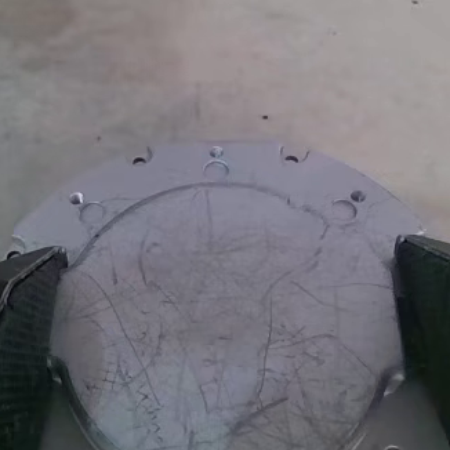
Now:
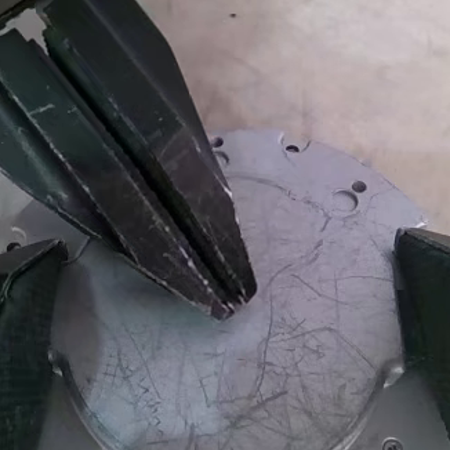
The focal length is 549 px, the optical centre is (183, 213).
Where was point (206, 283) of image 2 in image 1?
moved
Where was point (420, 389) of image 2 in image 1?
moved
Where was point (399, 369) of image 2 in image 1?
moved
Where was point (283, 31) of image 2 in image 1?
[319, 128]
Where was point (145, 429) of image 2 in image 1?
moved
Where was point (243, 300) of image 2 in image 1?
moved
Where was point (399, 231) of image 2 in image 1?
on the gripper
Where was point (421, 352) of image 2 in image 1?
on the gripper
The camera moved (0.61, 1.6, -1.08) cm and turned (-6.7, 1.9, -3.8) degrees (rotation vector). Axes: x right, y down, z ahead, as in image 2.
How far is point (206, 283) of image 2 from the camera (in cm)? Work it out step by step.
In image 1: it moved, so can't triangulate
Depth by eye ~ 9.4 cm
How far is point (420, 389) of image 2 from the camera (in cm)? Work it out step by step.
In image 1: it moved, so can't triangulate
Depth by eye ~ 8.9 cm
